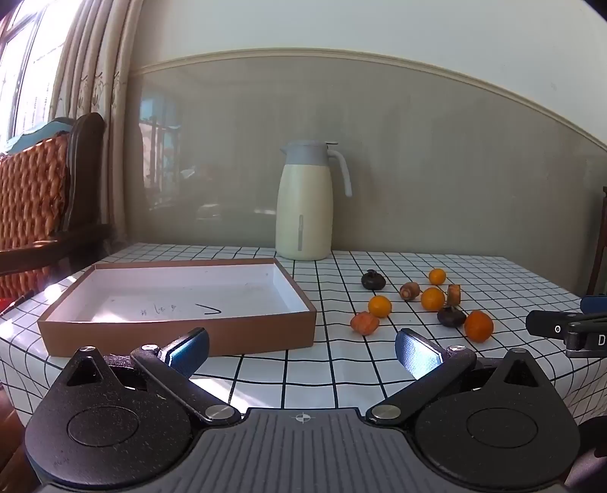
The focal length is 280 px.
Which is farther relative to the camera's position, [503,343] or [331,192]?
[331,192]

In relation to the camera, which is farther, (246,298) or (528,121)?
(528,121)

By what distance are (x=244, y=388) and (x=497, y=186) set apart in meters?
0.892

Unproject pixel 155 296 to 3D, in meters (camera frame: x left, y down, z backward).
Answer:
(0.233, 0.055, -0.402)

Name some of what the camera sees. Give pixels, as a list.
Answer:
- empty cardboard box (178,334)

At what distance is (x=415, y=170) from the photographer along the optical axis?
71.5 cm

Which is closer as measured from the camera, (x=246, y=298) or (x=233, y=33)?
(x=246, y=298)

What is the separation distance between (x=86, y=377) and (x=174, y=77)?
86.9 cm

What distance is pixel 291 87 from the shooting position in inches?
25.89

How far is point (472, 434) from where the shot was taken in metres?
0.046

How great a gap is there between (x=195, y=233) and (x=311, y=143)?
0.412m

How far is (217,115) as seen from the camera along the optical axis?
678 mm

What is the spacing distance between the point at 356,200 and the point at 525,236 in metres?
0.628

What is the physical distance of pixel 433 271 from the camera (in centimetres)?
51.6

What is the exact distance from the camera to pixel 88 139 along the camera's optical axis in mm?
565

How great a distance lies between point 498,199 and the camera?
72.8cm

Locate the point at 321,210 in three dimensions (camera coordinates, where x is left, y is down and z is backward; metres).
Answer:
(-0.039, -0.113, -0.620)

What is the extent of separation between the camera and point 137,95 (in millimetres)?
649
